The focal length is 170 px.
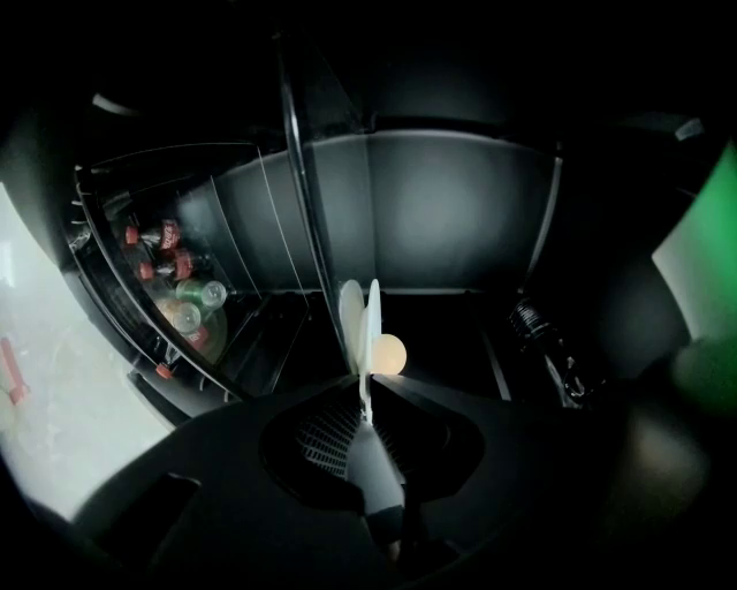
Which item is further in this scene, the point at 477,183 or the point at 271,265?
the point at 271,265

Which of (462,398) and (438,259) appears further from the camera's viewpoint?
(438,259)

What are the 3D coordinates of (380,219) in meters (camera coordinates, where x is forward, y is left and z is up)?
(0.268, -0.020, 0.118)

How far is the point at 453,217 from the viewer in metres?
0.253

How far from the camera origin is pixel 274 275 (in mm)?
365

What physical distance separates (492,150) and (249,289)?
567mm

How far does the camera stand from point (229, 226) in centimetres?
29.1

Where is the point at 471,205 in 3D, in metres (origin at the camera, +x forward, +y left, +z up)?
(0.237, -0.164, 0.138)

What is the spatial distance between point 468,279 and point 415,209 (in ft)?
0.589

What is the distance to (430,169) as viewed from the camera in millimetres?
214

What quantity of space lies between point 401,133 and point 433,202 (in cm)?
11.1

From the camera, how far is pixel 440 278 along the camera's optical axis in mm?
328

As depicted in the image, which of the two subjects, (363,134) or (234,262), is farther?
(234,262)

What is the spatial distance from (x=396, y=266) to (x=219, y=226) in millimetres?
382

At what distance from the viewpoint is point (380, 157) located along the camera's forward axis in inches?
8.27

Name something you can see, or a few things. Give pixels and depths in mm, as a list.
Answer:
- dark fridge [461,219]: 254 mm

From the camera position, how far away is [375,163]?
216 millimetres

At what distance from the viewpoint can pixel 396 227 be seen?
0.274m
